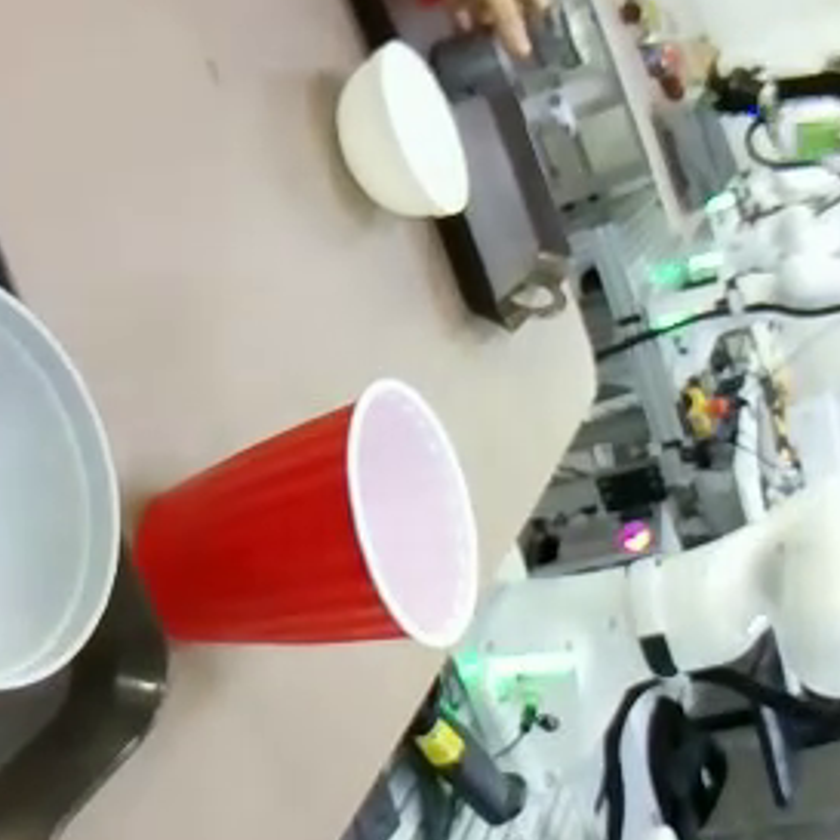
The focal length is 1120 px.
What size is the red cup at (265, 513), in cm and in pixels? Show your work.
Real size ≈ 12.8 cm
Edge pixels: (143, 513), (472, 513)
Size in the image = 472 - 143 = 329 px
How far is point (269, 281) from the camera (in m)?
0.555
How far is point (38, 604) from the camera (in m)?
0.309
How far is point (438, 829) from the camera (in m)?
0.891
